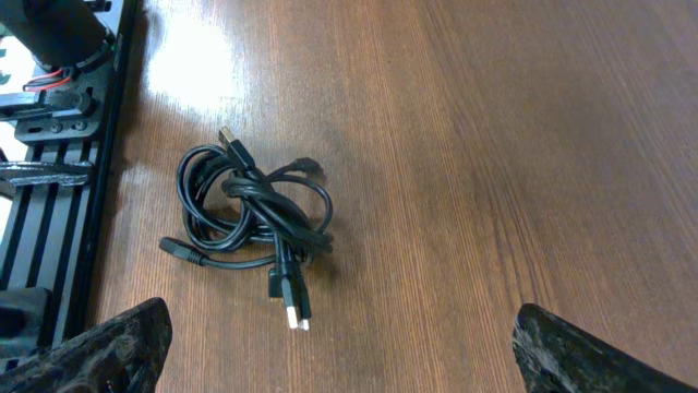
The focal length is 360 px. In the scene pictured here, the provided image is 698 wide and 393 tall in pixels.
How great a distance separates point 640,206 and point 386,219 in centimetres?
22.9

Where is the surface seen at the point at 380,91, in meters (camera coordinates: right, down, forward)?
(0.034, -0.105, 0.359)

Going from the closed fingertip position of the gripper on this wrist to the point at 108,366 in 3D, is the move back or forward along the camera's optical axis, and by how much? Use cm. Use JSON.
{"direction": "back", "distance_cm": 2.4}

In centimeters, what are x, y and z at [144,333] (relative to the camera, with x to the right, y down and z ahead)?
(-4.7, 3.2, 8.2)

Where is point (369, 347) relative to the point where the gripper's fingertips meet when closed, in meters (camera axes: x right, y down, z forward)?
(0.017, 0.079, 0.168)

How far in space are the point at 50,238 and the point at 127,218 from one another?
0.173ft

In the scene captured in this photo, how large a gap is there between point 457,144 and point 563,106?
4.88 inches

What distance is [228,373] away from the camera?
255 mm

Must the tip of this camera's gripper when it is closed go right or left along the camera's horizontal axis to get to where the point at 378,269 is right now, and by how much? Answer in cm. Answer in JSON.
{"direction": "right", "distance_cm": 2.7}

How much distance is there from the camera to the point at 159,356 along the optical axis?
90mm

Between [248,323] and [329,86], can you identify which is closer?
[248,323]

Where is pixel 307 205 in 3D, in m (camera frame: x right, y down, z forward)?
(-0.034, 0.009, 0.307)

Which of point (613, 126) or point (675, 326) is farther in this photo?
point (613, 126)

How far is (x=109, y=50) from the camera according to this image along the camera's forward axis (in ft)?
1.080

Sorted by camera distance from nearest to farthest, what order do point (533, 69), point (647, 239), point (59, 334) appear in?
point (59, 334) → point (647, 239) → point (533, 69)

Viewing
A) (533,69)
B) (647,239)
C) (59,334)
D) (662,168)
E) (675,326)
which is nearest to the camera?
(59,334)

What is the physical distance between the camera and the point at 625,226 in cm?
30.6

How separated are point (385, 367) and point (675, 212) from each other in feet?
0.955

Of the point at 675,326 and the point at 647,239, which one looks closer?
the point at 675,326

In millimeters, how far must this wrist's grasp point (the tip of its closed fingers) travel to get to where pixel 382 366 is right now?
188

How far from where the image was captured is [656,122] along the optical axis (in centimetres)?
35.0

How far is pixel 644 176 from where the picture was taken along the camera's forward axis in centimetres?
32.6

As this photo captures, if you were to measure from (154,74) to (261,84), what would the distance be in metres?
0.113

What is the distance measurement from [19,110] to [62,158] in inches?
1.91

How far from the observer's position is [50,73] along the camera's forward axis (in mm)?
315

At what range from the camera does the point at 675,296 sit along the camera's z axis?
282 millimetres

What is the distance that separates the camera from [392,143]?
334mm
